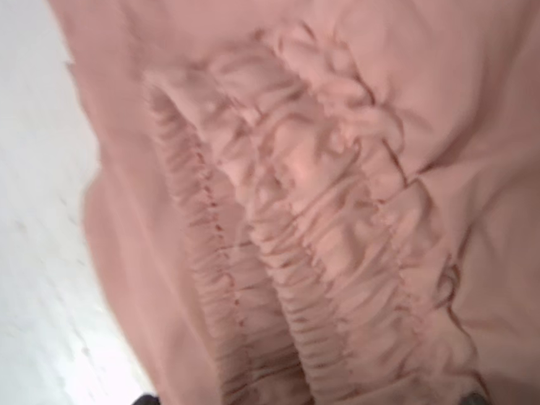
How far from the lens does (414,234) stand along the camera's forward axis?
0.095 m

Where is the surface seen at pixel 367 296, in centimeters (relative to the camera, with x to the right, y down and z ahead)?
(2.3, 2.0, 9.5)

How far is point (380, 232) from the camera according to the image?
0.096 metres

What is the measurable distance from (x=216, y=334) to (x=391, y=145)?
6.5 cm

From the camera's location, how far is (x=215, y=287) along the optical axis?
0.378 ft

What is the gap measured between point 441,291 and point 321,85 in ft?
0.179

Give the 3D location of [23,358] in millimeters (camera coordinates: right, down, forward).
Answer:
(-82, 48, 152)

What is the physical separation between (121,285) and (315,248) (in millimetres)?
75

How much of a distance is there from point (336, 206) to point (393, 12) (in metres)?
0.049

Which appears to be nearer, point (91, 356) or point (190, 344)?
point (190, 344)

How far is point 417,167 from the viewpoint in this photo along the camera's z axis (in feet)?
0.316

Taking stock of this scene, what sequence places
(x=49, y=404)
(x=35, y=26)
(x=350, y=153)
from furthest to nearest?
1. (x=35, y=26)
2. (x=49, y=404)
3. (x=350, y=153)

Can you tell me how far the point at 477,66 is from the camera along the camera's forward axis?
0.100m

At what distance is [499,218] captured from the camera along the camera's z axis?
0.330ft

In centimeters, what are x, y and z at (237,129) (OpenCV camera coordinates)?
(-0.7, -1.6, 9.8)

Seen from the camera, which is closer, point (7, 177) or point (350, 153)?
point (350, 153)

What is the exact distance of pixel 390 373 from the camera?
0.319ft

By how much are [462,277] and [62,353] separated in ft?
0.428

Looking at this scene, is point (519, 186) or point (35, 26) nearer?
point (519, 186)

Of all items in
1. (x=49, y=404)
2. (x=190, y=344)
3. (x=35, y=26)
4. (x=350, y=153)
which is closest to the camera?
(x=350, y=153)

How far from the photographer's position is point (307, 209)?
0.311ft

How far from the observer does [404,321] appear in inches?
3.82

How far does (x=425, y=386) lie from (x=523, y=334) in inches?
1.07
